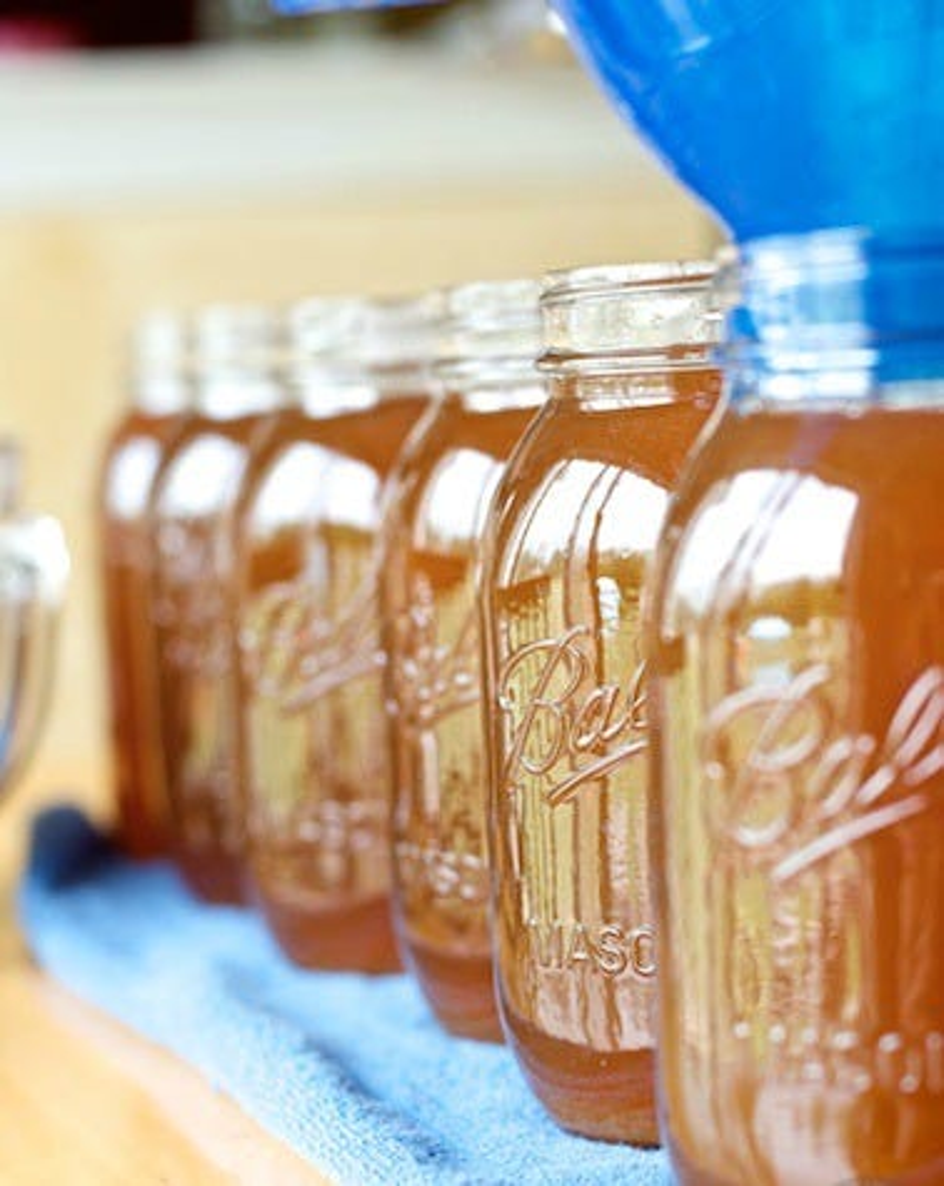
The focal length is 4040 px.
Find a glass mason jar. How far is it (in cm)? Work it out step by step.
Position in the image: (588, 685)
Edges: (565, 1127), (610, 273)
Span in the image = sqrt((610 - 565)^2 + (1127 - 273)^2) = 855 px
Actual span: about 22.0 cm
Depth = focal length * actual span / span in the image = 4040 * 22.0 / 855 = 104.0 cm
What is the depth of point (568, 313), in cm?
104.4
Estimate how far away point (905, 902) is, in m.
0.91
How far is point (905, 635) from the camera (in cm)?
90.3
